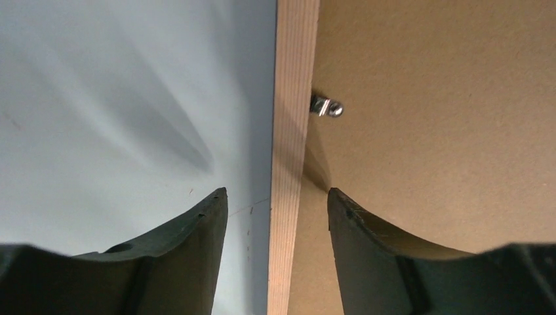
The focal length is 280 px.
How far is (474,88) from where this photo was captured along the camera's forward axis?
0.426 feet

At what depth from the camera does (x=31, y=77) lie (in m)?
0.124

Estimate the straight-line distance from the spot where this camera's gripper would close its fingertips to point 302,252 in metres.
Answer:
0.066

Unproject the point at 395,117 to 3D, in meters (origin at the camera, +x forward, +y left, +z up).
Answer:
(0.138, -0.056, 0.020)

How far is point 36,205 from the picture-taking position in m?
0.164

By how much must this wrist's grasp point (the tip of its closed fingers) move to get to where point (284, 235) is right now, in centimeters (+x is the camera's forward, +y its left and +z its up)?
(2.5, -0.5, -2.9)

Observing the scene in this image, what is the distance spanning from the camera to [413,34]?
4.53 inches

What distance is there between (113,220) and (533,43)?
0.235 meters

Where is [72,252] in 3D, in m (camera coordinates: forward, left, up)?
(0.188, 0.140, -0.064)

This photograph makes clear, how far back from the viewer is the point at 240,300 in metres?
0.229

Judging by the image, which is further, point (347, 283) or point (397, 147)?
point (397, 147)

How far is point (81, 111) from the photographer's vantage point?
0.133 meters

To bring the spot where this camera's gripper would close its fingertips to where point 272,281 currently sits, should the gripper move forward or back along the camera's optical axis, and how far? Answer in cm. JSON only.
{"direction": "forward", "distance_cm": 5.2}

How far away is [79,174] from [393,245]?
16.1 centimetres

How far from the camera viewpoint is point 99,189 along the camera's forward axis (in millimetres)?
160

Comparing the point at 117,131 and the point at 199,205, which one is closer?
the point at 199,205

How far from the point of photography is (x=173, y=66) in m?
0.124

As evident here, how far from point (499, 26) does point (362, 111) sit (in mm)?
63

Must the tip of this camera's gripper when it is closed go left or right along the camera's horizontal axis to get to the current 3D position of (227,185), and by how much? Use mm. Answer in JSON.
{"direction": "left", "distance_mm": 28}

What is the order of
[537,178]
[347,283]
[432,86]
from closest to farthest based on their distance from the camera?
[347,283] → [432,86] → [537,178]

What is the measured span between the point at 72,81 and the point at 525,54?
20.0 cm

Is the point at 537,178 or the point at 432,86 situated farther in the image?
the point at 537,178

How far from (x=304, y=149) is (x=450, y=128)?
75 millimetres

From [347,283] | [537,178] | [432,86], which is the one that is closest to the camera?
[347,283]

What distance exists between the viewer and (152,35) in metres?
0.117

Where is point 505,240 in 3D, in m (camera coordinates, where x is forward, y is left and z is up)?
(0.195, -0.157, -0.058)

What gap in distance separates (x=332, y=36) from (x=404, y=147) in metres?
0.071
